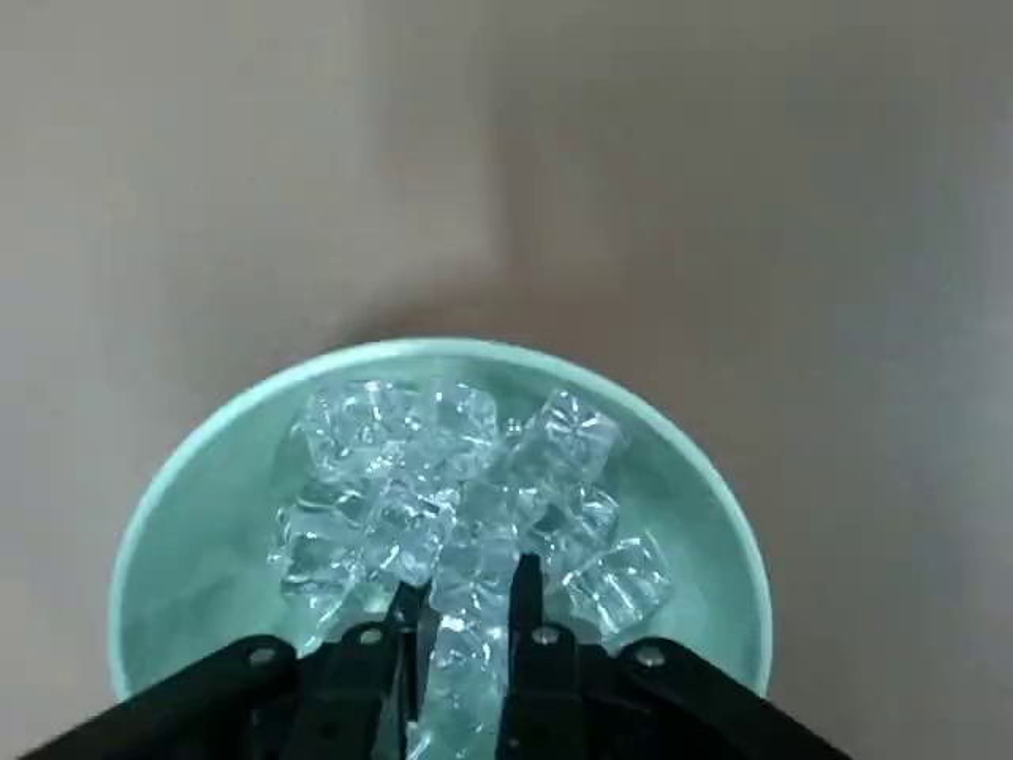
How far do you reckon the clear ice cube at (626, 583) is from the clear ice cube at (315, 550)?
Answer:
My estimate is 80 mm.
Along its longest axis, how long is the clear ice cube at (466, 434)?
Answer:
Around 24 mm, longest side.
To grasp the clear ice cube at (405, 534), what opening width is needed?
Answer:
Around 20 mm across.
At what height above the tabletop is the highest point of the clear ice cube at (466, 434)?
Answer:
It reaches 19 mm.
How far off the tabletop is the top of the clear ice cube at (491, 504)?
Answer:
It reaches 21 mm.
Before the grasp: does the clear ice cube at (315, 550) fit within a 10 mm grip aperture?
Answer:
No.
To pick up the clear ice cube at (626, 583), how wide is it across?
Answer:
About 20 mm across.
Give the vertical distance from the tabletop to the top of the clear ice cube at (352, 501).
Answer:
Its top is 18 mm up.
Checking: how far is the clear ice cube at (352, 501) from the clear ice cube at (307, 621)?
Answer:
Roughly 35 mm.
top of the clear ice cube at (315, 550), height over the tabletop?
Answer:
Its top is 19 mm up.
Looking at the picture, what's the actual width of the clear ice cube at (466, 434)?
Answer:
Roughly 16 mm.
